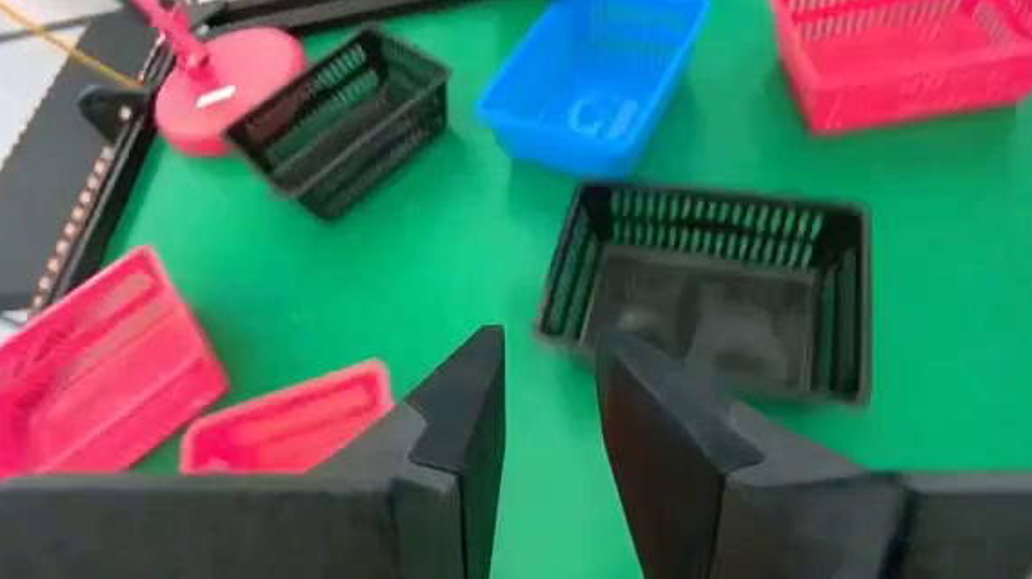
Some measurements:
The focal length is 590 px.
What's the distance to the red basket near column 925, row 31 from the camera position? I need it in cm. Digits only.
42.1
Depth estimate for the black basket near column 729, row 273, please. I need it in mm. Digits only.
355
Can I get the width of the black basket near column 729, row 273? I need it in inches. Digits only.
3.7
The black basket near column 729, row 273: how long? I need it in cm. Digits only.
15.5
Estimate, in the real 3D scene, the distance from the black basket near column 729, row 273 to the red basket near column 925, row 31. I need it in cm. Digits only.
25.1
